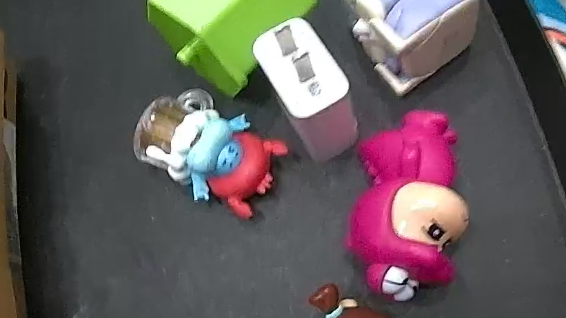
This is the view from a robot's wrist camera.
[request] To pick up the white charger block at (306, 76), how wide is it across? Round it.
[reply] In reality, the white charger block at (306, 76) is 2 cm wide.
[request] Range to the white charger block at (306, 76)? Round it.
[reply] The white charger block at (306, 76) has a depth from the camera of 16 cm.
